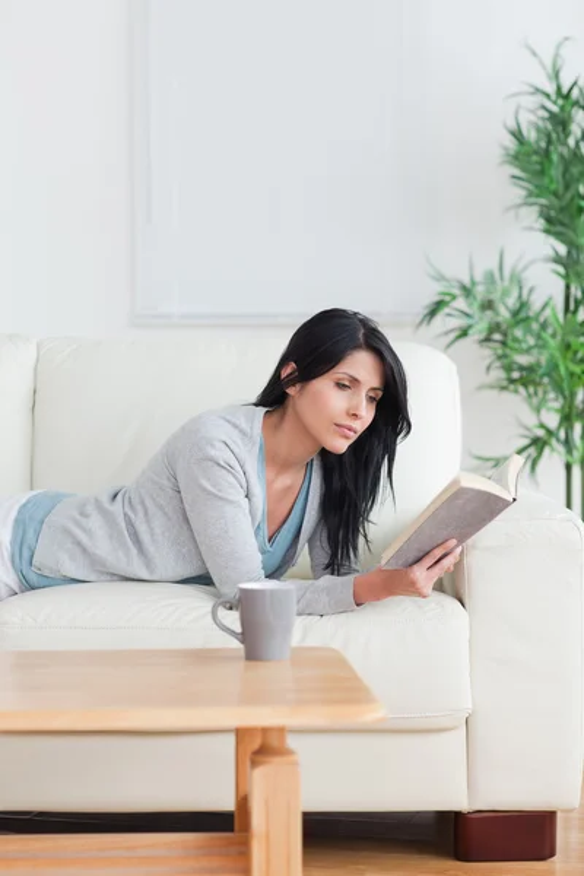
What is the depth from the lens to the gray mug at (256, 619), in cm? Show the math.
Opposite edges: (211, 614), (296, 614)
Actual size parallel to the image plane ≈ 13.1 cm
Size in the image = 296 − 211 = 85 px
Focal length ≈ 2140 px
Depth = focal length × actual size / size in the image = 2140 × 13.1 / 85 = 329.8 cm
